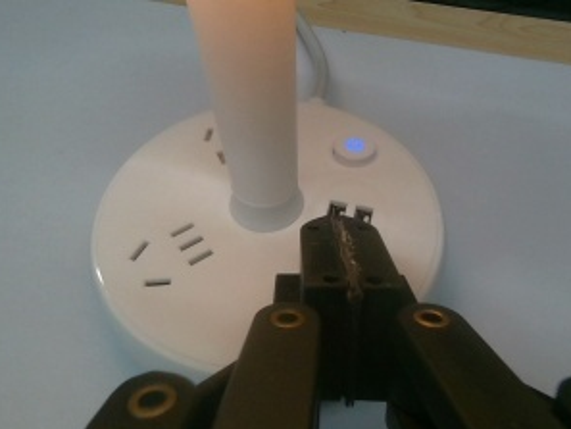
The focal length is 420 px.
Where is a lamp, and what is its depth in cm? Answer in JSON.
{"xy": [272, 158], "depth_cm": 11.3}
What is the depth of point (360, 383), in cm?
8.1
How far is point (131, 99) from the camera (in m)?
0.224
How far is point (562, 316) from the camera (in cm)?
14.8
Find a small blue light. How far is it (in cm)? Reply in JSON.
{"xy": [354, 143], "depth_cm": 15.4}
